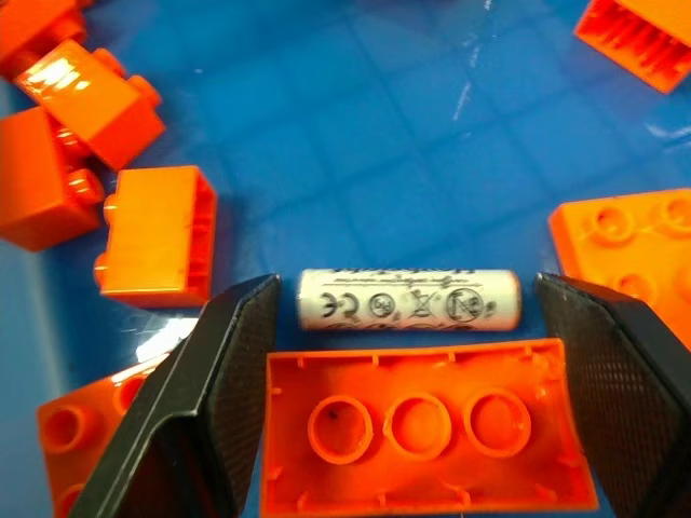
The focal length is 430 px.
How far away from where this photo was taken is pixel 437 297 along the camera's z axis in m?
0.098

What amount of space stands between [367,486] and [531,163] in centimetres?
9.7

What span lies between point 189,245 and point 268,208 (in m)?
0.028

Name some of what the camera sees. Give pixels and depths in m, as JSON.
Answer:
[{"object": "long orange brick", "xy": [427, 426], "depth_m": 0.086}]

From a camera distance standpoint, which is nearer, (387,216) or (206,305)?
(206,305)

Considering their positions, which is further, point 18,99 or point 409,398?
point 18,99

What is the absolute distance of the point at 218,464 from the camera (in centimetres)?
6.2

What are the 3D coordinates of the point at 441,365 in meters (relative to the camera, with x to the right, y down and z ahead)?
(0.022, 0.023, 0.091)

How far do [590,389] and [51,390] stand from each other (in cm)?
11.7

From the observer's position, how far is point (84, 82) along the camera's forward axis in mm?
116

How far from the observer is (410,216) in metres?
0.118

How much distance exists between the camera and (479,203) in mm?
119

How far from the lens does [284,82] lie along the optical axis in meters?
0.136

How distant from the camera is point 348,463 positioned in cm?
8.3

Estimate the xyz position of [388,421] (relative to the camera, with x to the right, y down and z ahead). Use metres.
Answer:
(0.010, 0.032, 0.084)

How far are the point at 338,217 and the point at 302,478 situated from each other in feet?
0.215

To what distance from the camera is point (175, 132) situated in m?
0.130
